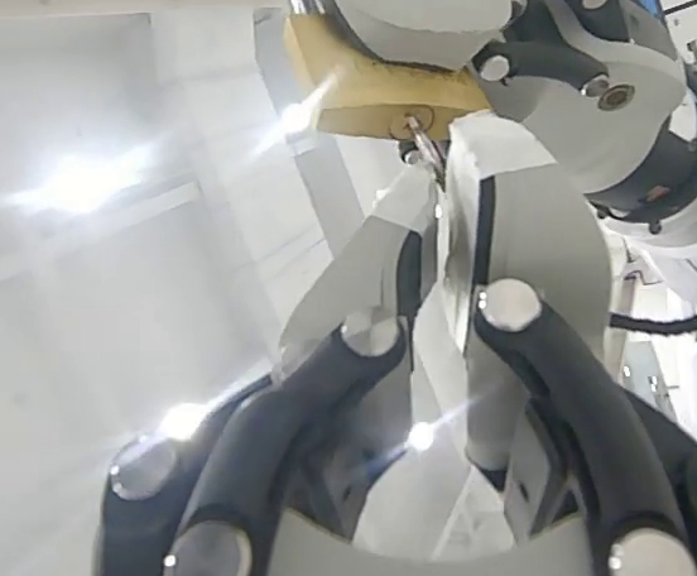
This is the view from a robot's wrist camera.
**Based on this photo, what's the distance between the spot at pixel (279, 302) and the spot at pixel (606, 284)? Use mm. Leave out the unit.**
3988

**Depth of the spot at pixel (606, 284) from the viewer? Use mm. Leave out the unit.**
110

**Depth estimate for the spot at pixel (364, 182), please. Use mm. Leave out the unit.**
4779

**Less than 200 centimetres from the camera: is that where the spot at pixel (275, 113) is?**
nope

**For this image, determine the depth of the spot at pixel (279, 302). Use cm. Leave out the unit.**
407.3

